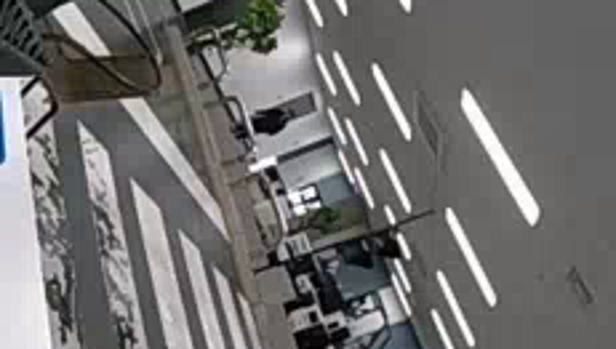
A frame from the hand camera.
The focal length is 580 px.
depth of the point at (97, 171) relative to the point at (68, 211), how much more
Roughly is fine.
0.6m
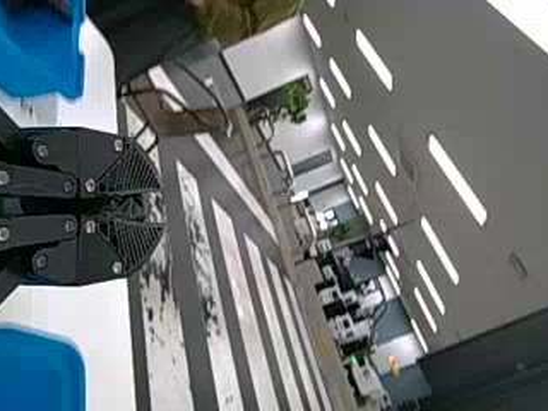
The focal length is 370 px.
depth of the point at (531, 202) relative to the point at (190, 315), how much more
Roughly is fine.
0.7m
